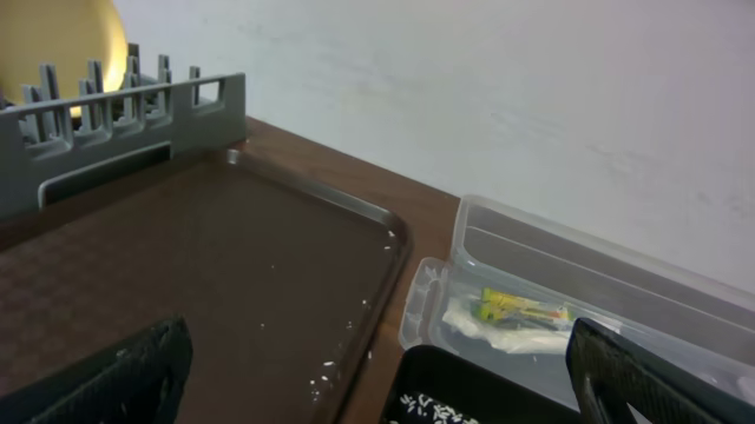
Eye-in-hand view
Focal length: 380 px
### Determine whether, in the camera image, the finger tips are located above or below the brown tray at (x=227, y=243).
below

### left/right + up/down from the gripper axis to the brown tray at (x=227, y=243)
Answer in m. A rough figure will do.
0.14 m to the left, 0.11 m down

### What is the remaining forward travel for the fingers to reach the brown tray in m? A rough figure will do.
0.25 m

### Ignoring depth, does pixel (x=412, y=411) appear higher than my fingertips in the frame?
no

